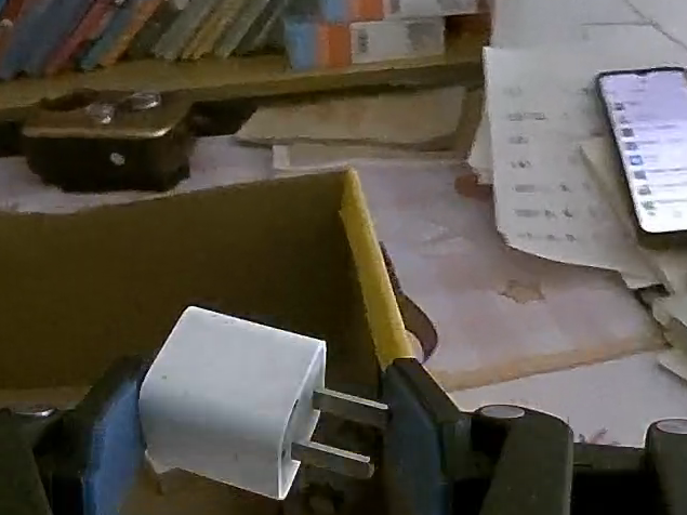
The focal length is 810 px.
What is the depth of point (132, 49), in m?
0.779
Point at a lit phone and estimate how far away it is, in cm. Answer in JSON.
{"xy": [666, 147], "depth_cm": 48.9}
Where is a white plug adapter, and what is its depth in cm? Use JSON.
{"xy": [234, 401], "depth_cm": 12.4}
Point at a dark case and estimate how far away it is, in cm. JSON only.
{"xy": [104, 136], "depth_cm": 60.9}
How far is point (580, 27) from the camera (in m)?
0.589
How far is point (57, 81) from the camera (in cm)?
75.7
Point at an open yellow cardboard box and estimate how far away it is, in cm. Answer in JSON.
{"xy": [364, 223], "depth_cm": 33.7}
